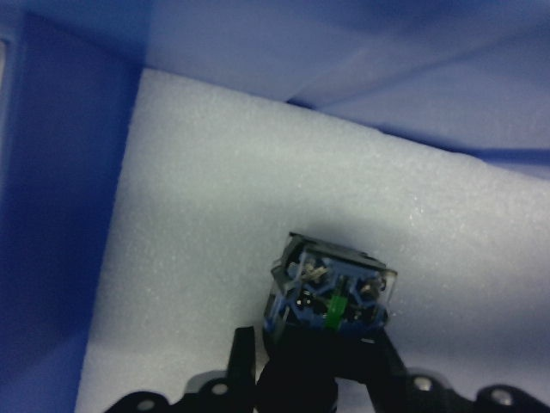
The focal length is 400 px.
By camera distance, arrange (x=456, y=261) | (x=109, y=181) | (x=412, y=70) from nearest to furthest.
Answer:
(x=412, y=70) < (x=109, y=181) < (x=456, y=261)

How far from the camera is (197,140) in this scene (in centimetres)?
14.2

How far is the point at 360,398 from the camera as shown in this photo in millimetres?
164

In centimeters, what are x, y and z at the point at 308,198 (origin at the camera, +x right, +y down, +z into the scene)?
(1.2, -0.4, 15.0)

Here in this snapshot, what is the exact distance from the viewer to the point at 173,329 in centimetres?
15.1

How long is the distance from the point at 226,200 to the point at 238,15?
0.087 meters

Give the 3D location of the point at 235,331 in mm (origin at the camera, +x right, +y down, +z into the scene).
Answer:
(-15, 46, 147)

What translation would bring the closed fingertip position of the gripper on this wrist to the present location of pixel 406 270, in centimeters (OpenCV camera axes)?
(3.9, -3.2, 0.0)

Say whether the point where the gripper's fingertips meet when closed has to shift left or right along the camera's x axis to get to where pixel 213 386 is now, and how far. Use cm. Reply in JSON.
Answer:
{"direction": "left", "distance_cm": 3.0}

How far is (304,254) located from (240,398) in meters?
0.046

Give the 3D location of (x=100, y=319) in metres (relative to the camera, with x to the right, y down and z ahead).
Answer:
(-0.065, 0.041, 0.148)

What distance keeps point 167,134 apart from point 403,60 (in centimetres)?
9.5

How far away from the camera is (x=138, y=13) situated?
0.076 metres

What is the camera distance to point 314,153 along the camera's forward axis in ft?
0.487

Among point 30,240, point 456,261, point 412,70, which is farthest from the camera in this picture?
point 456,261

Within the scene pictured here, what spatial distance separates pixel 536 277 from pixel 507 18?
160 millimetres

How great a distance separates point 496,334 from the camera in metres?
0.172

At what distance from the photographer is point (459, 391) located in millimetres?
107

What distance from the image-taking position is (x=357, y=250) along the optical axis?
0.495 ft

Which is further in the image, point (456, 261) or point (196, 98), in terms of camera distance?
point (456, 261)

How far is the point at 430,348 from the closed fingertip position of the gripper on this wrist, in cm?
5.2

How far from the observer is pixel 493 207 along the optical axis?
0.534 feet

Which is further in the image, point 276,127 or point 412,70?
point 276,127

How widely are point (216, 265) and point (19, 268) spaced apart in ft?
0.205

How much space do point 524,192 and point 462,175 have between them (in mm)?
29

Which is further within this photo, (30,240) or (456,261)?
(456,261)
